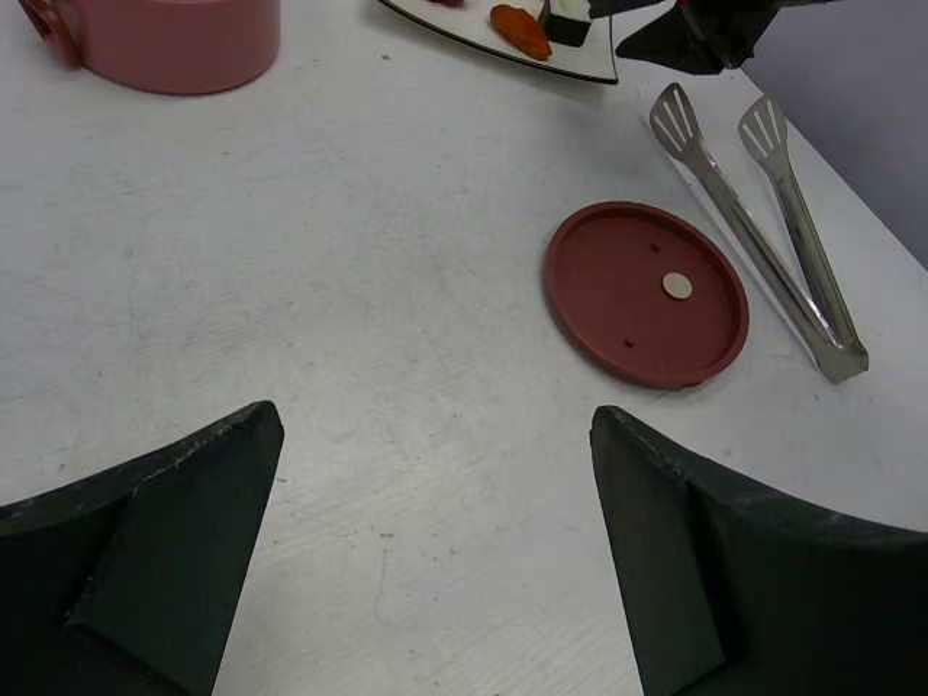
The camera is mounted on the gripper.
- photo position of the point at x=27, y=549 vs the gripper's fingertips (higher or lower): lower
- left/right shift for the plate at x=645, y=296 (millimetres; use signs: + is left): -135
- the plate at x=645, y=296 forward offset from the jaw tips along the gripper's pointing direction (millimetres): 195
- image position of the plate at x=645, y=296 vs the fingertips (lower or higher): higher
